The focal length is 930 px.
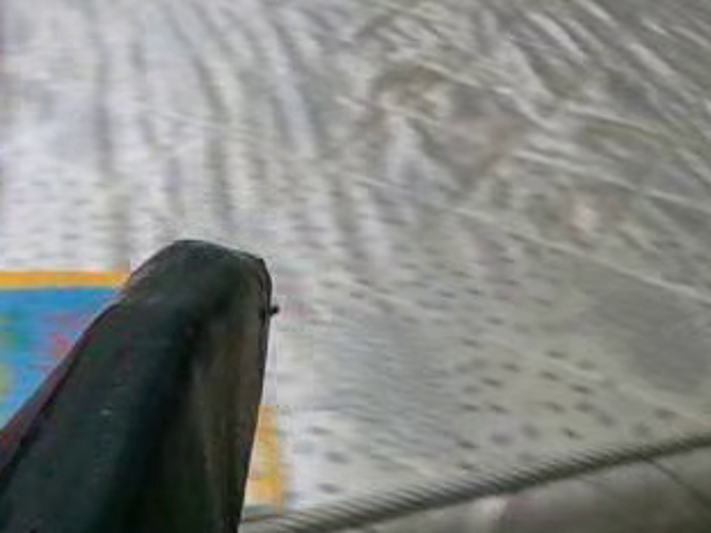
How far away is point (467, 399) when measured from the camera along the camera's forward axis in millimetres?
455

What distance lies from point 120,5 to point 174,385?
2.566ft

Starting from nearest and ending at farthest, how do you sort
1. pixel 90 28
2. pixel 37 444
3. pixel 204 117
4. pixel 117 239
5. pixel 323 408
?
pixel 37 444, pixel 323 408, pixel 117 239, pixel 204 117, pixel 90 28

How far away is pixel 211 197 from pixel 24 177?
11.6 cm

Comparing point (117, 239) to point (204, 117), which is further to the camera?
point (204, 117)

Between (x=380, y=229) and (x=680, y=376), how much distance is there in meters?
0.19

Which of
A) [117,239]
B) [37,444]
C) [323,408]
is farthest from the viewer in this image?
[117,239]

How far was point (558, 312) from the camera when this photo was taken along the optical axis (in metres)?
0.51

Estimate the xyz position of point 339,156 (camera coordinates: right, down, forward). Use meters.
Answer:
(-0.010, -0.075, 0.626)

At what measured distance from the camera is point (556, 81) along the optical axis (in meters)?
0.74

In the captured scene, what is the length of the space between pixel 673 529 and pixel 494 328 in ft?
0.44

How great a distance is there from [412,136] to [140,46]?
9.41 inches

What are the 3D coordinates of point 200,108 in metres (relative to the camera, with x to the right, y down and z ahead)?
(-0.110, -0.113, 0.666)

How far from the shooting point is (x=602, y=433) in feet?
1.45

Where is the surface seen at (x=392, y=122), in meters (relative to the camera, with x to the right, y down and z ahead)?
(0.027, -0.105, 0.668)

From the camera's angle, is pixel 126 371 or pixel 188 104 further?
pixel 188 104

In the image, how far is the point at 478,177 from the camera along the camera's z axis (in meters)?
0.62

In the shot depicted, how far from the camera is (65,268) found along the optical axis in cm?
51.8

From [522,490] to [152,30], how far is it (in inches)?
20.23

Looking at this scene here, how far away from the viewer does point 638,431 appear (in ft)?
1.46

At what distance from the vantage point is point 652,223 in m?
0.58

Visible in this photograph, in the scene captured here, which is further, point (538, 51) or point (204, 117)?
point (538, 51)

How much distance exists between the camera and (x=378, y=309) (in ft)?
1.65
